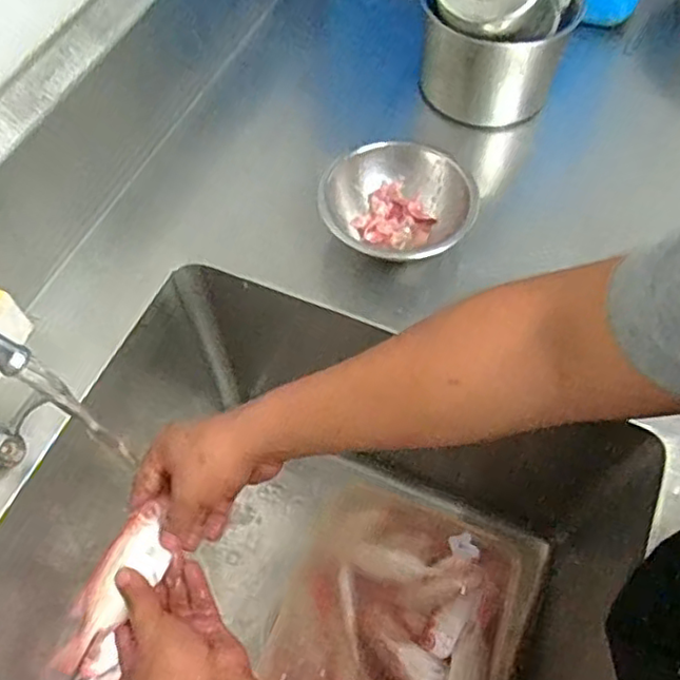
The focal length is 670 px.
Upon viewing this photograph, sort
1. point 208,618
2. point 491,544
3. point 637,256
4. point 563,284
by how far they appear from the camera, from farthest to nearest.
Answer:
point 491,544
point 208,618
point 563,284
point 637,256

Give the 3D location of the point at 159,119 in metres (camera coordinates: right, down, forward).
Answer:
(-0.201, -0.244, 0.780)

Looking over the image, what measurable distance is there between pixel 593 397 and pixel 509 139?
526mm

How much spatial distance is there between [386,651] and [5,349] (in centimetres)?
55.3

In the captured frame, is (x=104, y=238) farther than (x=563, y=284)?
Yes

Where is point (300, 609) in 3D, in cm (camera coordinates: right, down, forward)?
(-4.5, 31.3, 75.9)

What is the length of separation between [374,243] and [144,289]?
9.62 inches

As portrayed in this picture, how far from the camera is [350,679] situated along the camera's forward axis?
72.5 cm

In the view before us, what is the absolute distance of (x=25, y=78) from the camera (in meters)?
0.60

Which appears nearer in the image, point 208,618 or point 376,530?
point 208,618

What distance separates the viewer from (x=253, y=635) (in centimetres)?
82.8

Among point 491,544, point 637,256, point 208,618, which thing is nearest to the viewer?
point 637,256

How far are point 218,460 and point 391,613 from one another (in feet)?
1.36

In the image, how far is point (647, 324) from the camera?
1.041 ft

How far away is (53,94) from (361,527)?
0.58 m

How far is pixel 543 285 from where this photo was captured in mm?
390

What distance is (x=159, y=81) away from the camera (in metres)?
0.77

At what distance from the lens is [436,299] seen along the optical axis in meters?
0.69

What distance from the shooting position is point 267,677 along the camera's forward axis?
2.470ft

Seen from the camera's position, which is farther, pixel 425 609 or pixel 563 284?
pixel 425 609

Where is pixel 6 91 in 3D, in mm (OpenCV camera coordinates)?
(-281, -208, 595)

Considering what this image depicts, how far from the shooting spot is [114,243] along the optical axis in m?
0.71

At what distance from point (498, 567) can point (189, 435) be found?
18.41 inches
